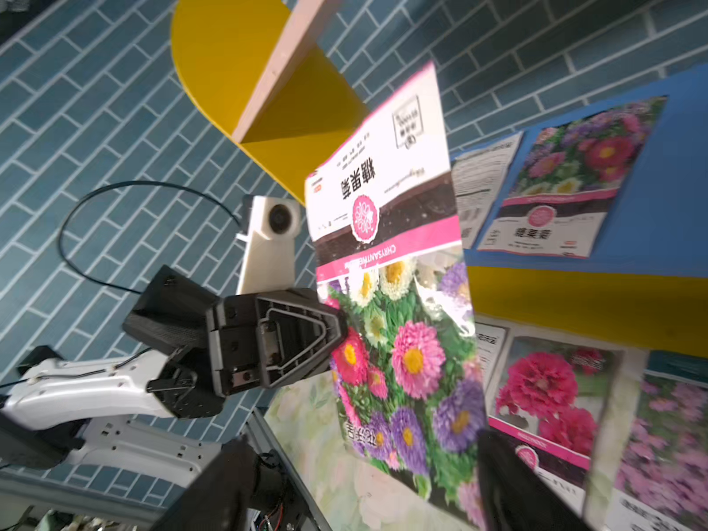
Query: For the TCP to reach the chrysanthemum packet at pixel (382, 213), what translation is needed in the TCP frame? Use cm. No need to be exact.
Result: 1 to the right; 5 up; 8 forward
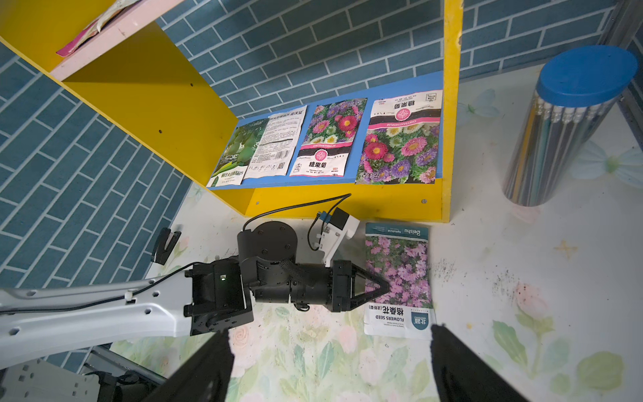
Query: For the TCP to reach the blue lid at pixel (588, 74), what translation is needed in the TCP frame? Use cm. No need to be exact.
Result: 25 to the right; 10 up; 19 forward
